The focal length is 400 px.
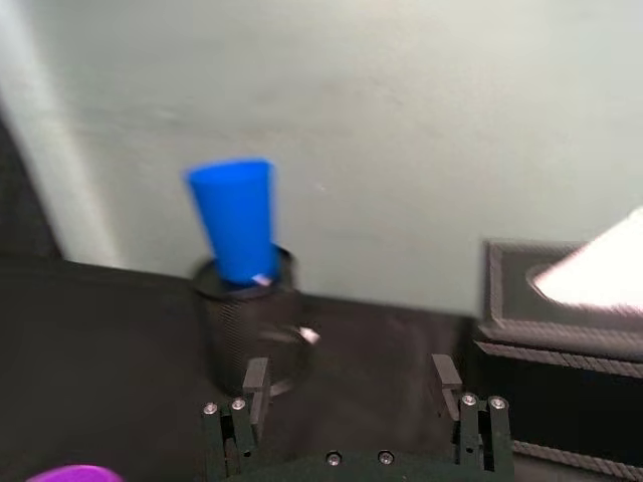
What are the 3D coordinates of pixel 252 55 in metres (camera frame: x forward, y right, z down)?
(0.650, -0.113, -0.307)

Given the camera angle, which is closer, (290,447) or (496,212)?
(290,447)

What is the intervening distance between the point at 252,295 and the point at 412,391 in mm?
146

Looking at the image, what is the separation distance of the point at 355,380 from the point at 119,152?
784 millimetres

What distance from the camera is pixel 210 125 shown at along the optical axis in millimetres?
739

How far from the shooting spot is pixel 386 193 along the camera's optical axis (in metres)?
0.657

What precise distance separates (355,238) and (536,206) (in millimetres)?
293

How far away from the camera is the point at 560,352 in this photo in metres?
0.208

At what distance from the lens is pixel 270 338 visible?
302 millimetres

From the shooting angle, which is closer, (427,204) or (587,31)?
(587,31)

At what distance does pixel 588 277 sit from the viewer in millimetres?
241

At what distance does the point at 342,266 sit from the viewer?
0.755m

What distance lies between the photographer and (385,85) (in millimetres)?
587

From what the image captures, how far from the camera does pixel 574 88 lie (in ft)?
1.632

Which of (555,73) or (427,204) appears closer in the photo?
(555,73)

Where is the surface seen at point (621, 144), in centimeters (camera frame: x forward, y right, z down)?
(50.2, 38.5, -12.5)

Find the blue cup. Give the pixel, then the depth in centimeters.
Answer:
(236,224), 27.2 centimeters

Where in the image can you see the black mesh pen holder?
(243, 321)

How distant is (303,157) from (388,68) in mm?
201
